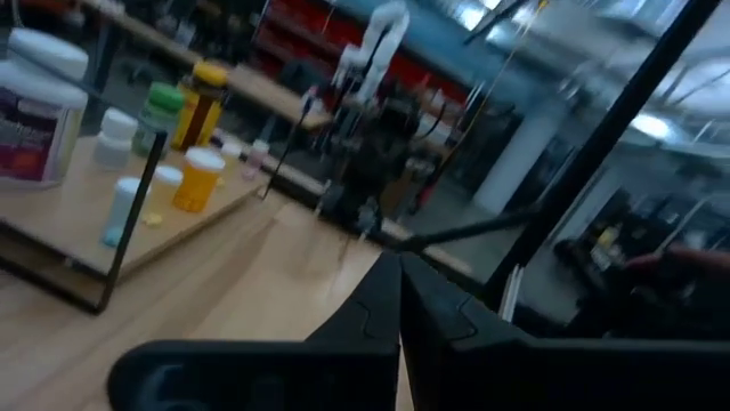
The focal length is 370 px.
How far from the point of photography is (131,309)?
0.338 m

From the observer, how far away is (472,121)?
15.122 feet

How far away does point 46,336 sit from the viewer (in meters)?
0.280

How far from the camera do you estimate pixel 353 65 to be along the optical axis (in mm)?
2376

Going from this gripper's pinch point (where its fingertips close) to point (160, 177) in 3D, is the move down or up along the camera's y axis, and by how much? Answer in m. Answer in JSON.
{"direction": "up", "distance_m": 0.051}

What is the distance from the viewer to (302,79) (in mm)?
3039

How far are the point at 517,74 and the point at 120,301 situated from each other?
4893 mm

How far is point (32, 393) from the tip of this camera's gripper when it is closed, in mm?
288

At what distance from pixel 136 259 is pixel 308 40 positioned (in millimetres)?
4365

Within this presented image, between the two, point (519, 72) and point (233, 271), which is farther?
point (519, 72)

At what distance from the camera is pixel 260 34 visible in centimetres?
415.8

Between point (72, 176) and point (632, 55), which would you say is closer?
point (72, 176)

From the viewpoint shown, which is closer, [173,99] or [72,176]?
[72,176]

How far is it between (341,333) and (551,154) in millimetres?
5133

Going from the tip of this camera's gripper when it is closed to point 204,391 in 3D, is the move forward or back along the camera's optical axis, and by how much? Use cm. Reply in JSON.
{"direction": "back", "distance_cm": 7.4}

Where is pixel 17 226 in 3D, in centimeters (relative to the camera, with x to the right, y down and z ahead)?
(-28.8, 1.4, 30.2)

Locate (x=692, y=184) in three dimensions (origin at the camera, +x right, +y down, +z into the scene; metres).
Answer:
(3.332, -0.255, 3.738)

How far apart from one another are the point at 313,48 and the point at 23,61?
431.3 cm

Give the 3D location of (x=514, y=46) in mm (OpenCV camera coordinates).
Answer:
(1758, -1941, 4369)

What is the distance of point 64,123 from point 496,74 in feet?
15.751

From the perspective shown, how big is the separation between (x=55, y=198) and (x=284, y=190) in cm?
44.5

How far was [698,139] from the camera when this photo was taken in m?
3.808

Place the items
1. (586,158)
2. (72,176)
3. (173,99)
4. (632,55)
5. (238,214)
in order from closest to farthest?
1. (72,176)
2. (173,99)
3. (238,214)
4. (586,158)
5. (632,55)

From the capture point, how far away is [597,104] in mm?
4365

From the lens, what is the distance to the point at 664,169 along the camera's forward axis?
13.150 feet

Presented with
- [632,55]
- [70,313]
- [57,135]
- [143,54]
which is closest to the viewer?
[70,313]

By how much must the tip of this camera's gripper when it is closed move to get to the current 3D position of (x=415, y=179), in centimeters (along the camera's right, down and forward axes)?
(6.9, -6.7, 49.7)
